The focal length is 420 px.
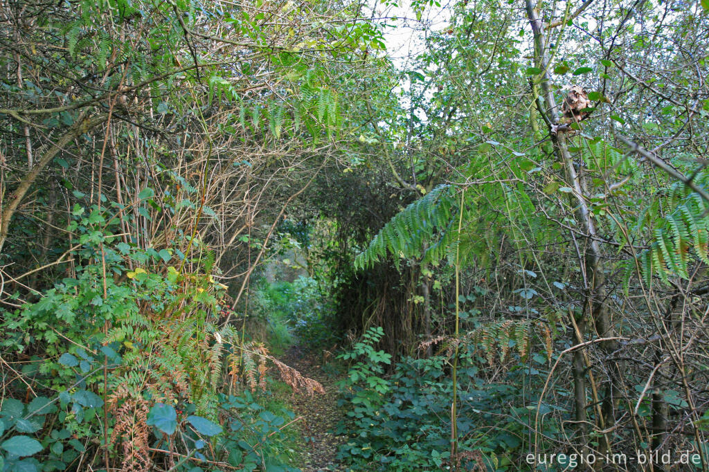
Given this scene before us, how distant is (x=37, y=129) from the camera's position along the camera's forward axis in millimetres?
2822

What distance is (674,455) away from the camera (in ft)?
6.15

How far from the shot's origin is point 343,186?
673 cm

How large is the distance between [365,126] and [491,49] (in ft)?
5.85

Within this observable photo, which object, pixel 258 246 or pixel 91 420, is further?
pixel 258 246

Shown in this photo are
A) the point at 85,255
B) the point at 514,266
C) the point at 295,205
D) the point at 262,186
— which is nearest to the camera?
the point at 85,255

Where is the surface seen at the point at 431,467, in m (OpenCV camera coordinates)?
(0.60, 1.81, 3.32)

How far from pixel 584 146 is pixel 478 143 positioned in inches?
78.8

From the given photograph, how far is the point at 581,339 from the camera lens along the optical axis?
200 centimetres

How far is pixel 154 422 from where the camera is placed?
163 cm

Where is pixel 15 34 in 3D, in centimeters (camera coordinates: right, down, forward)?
(-218, -129, 272)

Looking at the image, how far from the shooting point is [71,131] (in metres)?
2.51

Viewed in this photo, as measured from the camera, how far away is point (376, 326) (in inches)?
249

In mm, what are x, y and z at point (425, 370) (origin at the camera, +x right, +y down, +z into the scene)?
(781, 1483, 4664)

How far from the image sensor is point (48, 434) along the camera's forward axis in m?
2.49

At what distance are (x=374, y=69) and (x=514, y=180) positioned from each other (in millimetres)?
3822

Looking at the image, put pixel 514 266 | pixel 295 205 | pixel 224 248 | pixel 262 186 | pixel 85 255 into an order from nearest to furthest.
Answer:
pixel 85 255 → pixel 514 266 → pixel 224 248 → pixel 262 186 → pixel 295 205

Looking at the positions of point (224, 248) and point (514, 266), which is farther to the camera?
point (224, 248)

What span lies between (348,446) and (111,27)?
4.03m

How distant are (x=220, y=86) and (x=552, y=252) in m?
1.95

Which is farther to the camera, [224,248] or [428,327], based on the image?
[428,327]

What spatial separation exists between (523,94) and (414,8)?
3.20 m

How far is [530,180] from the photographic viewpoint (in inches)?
88.4
